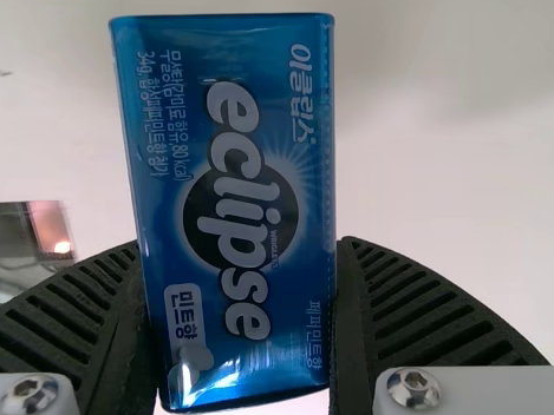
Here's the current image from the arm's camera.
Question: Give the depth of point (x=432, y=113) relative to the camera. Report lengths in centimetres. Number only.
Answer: 17.0

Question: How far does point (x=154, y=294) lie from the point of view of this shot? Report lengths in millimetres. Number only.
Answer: 86

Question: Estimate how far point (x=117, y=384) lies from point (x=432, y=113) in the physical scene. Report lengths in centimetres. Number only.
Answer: 14.3

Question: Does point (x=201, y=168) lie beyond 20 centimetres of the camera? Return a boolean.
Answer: False

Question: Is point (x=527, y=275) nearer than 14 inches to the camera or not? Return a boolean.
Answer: True

